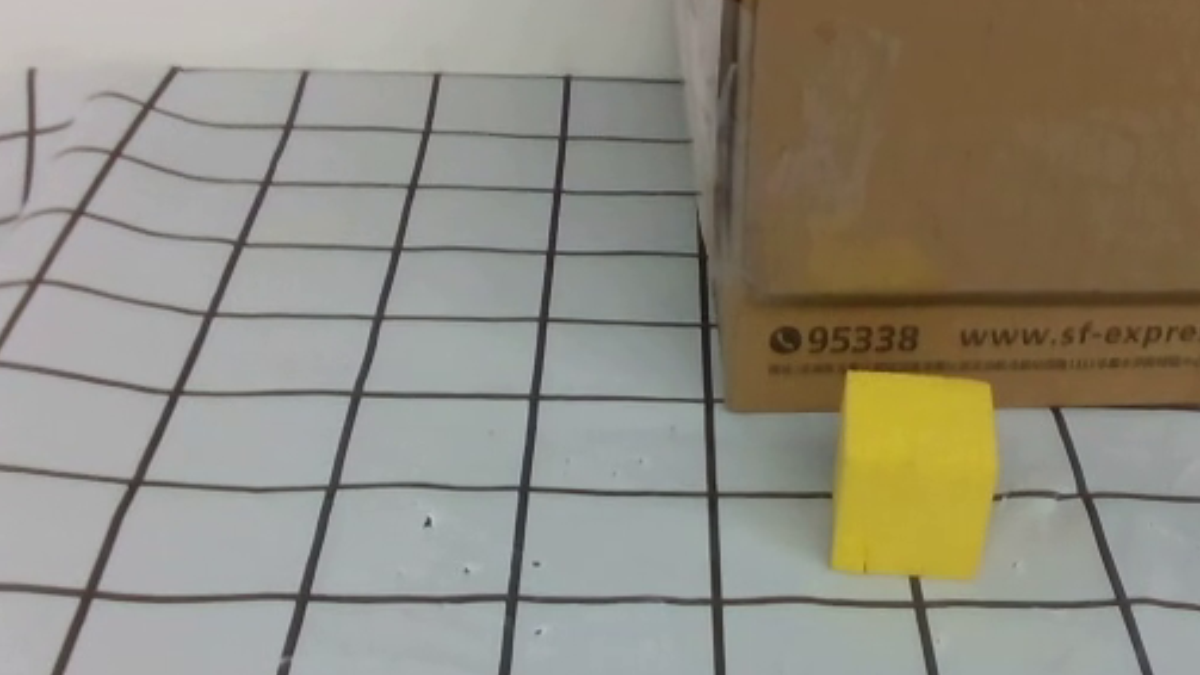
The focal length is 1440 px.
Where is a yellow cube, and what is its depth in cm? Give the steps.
Pixel: (914, 473)
Edge pixels: (909, 575), (922, 375)
Span in the image = √((922 - 909)² + (575 - 375)²) = 200 px
Real span ≈ 5.0 cm
Distance = focal length · real span / span in the image = 1440 · 5.0 / 200 = 36.0 cm
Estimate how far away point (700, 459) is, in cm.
38.8
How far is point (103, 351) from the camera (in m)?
0.418
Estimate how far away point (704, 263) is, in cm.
46.5
